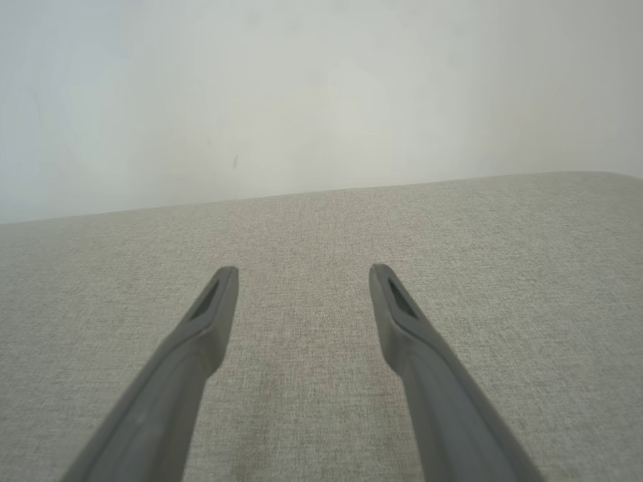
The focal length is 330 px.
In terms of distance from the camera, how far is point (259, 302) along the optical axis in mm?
199

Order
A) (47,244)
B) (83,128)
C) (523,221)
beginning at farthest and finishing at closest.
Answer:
(83,128)
(47,244)
(523,221)

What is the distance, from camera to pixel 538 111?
18.54 inches

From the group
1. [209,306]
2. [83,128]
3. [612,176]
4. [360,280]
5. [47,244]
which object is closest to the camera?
[209,306]

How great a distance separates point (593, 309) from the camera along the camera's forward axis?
17.4 centimetres

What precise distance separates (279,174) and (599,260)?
41.1 centimetres

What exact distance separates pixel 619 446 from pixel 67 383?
24.8cm

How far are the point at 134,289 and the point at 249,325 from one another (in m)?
0.098

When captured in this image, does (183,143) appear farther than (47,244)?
Yes

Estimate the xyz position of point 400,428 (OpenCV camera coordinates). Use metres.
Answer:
(0.032, 0.077, 0.129)

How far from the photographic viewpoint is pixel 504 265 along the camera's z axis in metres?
0.212

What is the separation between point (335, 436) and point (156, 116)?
503mm

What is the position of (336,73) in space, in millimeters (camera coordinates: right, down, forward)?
(20, -223, 456)

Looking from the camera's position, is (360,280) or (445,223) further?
(445,223)

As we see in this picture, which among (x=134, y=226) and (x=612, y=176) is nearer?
(x=134, y=226)

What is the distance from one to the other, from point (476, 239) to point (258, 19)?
38.7cm

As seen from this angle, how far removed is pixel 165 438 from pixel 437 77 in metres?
0.507

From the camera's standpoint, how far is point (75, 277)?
0.243 m

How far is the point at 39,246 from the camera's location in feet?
0.987

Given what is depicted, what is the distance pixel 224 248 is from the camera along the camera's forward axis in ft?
0.850

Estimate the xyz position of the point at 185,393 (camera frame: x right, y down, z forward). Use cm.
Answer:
(-3.0, 3.4, 7.0)

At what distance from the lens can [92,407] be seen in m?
0.146

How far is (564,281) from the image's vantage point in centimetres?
19.5
